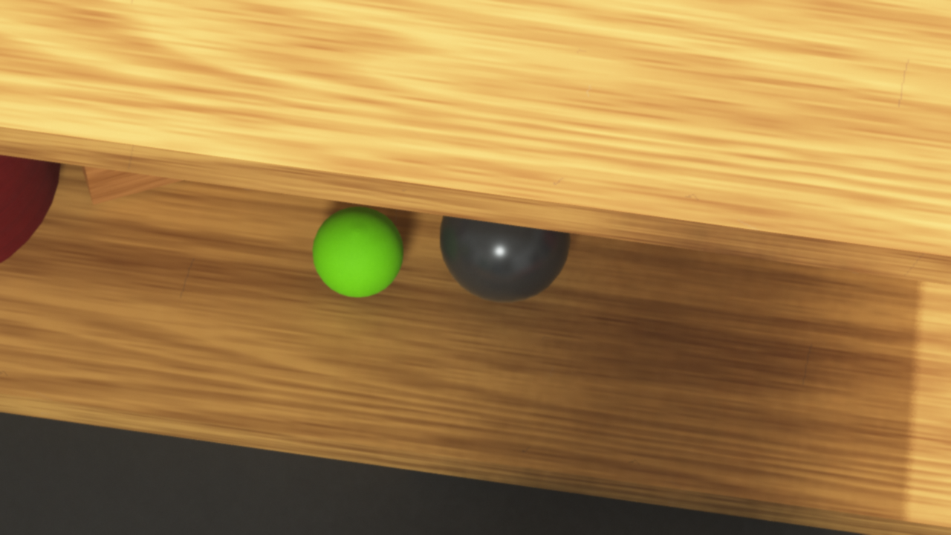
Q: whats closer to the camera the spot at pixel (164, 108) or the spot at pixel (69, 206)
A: The spot at pixel (164, 108).
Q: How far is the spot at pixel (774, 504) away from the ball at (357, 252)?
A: 0.145 m.
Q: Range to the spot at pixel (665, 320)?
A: 0.783 m.
